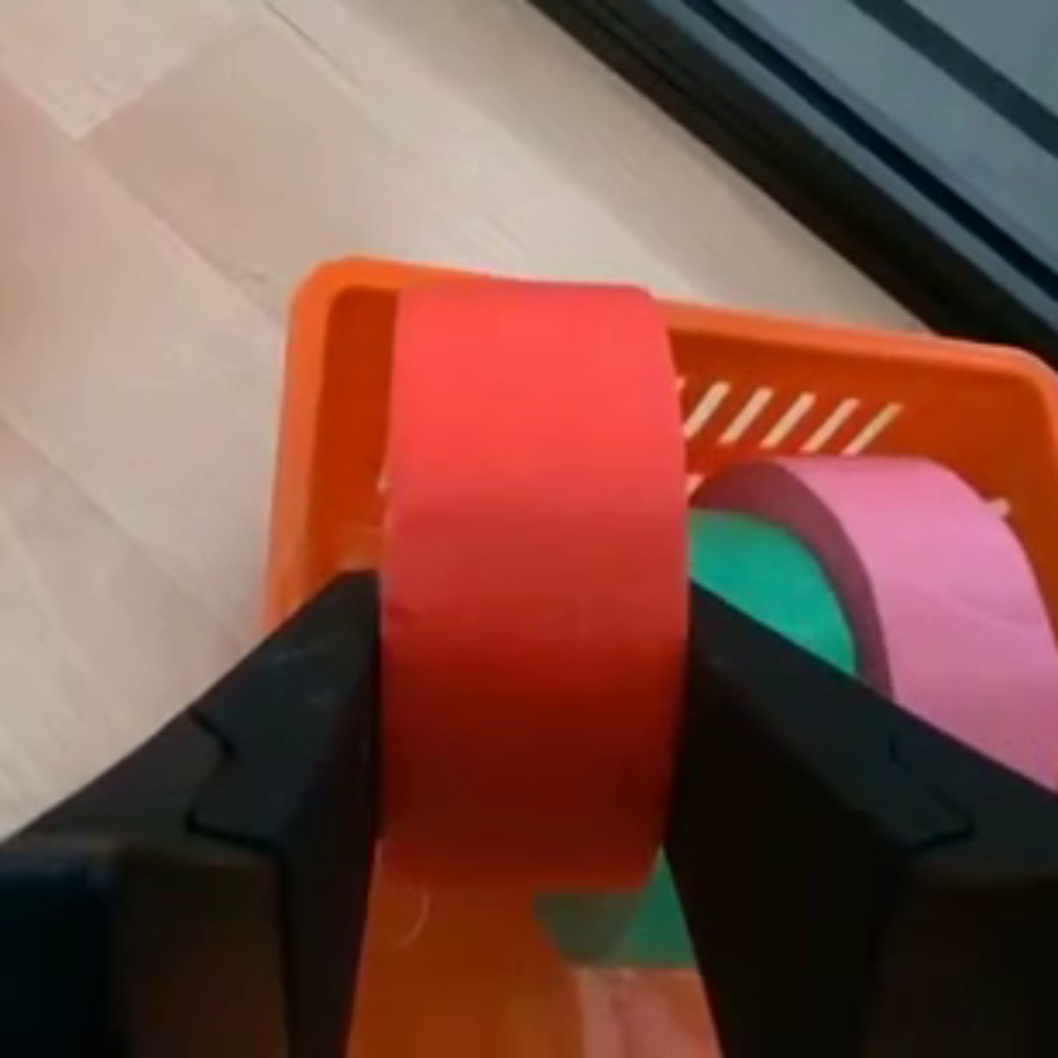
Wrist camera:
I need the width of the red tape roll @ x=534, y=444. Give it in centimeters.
Probably around 2.4 cm.
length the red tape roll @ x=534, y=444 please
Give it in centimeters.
Roughly 5.4 cm at its longest.
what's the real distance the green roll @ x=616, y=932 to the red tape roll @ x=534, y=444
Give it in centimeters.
About 6.9 cm apart.
